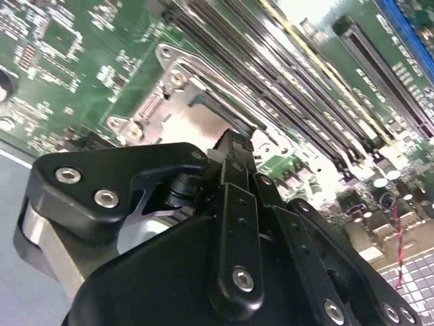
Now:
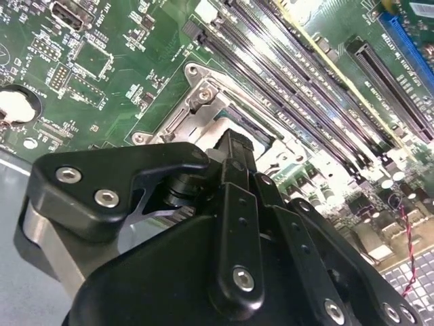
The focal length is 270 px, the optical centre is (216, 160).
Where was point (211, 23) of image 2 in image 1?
[181, 0]
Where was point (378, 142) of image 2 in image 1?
[372, 137]
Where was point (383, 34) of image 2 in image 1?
[378, 15]
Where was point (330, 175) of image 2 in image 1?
[319, 170]
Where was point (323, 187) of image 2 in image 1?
[311, 182]
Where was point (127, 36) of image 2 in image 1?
[93, 13]
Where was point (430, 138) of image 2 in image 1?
[430, 136]
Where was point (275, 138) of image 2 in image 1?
[256, 128]
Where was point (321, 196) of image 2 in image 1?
[310, 192]
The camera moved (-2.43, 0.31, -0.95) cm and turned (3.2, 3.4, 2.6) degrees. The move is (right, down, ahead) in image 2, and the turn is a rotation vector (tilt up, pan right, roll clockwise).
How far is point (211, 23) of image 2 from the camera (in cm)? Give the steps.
Match in image 1: (181, 0)
Lens distortion: small
With the camera's turn undone = (181, 0) rotated by (-3.2, -3.4, -2.6) degrees = (159, 20)
Parallax in x = 159 − 211 = -52 px
Pixels from centre = 159 − 216 = -57 px
Depth = (focal length × move right − pixels from centre × move ahead) / parallax = (270 × (-2.43) − (-57) × (-0.95)) / (-52) = (-656.1 − 54.15) / (-52) = -710.25 / (-52) = 13.7 cm
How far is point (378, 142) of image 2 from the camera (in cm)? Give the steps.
Match in image 1: (372, 137)
Lens distortion: small
With the camera's turn undone = (372, 137) rotated by (-3.2, -3.4, -2.6) degrees = (350, 146)
Parallax in x = 350 − 378 = -28 px
Pixels from centre = 350 − 216 = 134 px
Depth = (focal length × move right − pixels from centre × move ahead) / parallax = (270 × (-2.43) − 134 × (-0.95)) / (-28) = (-656.1 − (-127.3)) / (-28) = -528.8 / (-28) = 18.9 cm
